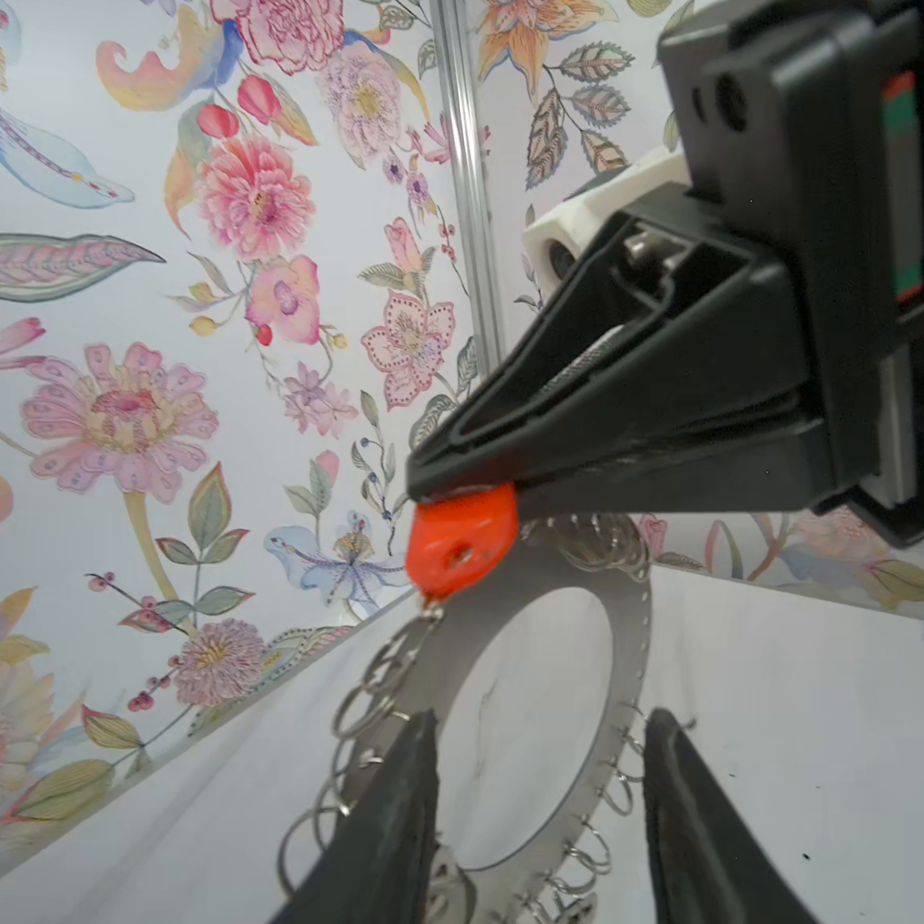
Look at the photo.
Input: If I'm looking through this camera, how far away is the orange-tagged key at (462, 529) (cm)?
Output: 10.0
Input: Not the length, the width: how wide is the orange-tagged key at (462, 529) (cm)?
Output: 2.1
